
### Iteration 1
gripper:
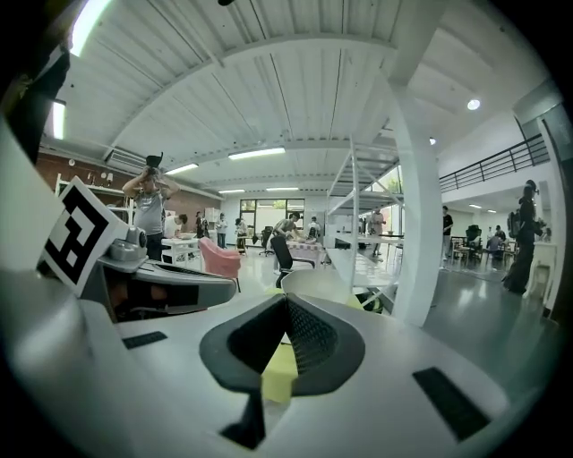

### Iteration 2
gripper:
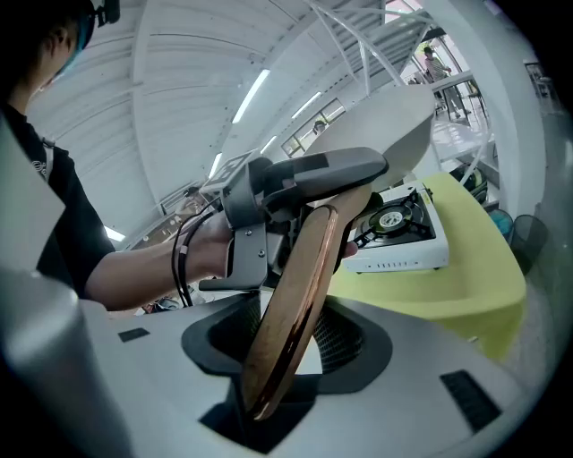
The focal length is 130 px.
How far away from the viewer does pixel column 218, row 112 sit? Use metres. 2.06
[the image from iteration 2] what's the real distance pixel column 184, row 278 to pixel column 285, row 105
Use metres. 5.14
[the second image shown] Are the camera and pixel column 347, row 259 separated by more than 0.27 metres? yes
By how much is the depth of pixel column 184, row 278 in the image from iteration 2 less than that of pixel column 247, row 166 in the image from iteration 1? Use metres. 3.85
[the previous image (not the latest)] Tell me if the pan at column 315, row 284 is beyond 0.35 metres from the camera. yes
